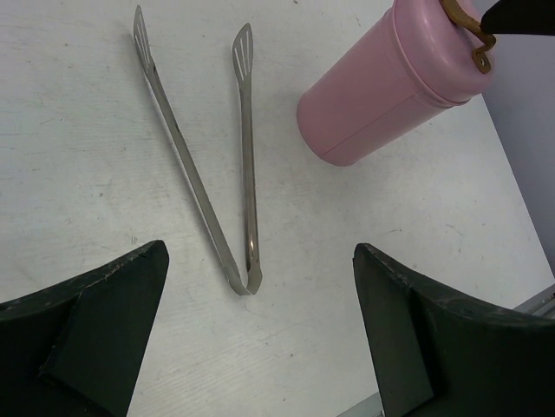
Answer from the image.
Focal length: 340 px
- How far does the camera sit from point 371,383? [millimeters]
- 351 mm
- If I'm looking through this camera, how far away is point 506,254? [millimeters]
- 525 mm
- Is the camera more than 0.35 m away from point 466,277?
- Yes
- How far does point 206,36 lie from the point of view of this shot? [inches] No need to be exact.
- 14 in
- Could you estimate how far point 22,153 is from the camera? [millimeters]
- 257 mm
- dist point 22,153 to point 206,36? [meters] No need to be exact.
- 0.22 m
